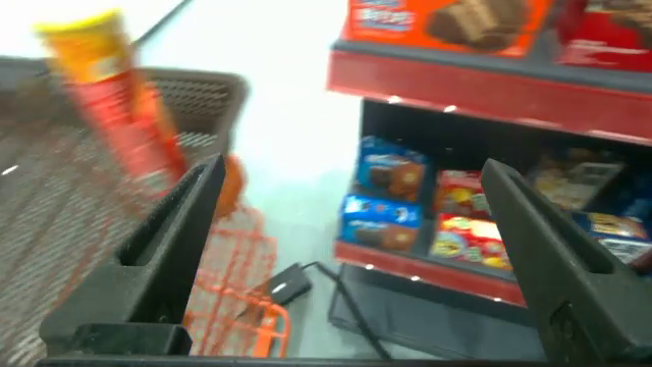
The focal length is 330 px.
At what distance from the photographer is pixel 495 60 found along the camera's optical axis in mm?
319

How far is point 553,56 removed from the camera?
31.6 centimetres

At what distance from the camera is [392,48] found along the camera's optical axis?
0.335m

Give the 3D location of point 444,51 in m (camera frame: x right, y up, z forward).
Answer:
(0.119, 0.136, 0.330)

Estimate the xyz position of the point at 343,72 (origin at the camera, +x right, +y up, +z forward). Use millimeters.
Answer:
(20, 122, 352)

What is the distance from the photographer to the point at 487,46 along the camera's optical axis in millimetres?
319

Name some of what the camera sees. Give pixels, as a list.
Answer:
- basket [204,97]

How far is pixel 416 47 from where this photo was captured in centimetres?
33.5

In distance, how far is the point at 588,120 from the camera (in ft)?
1.032

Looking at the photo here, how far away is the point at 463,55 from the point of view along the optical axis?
32.6 cm

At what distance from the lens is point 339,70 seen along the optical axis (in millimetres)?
352
